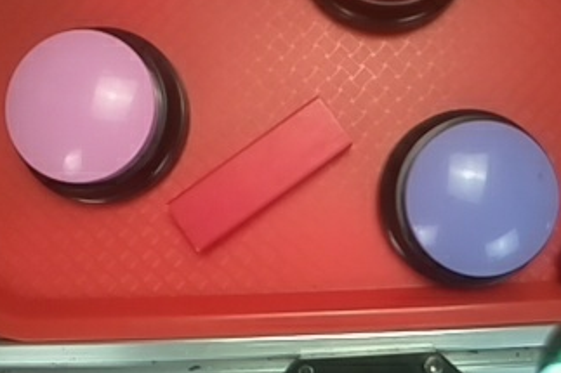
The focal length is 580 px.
Input: What distance is the pink button located at x=84, y=103 from the camera at?
Options: 8.2 cm | 14.4 cm | 4.6 cm | 25.4 cm
Output: 25.4 cm
Input: need width of the pink button located at x=84, y=103
Options: 3.6 cm | 25.8 cm | 13.4 cm | 7.0 cm
Output: 7.0 cm
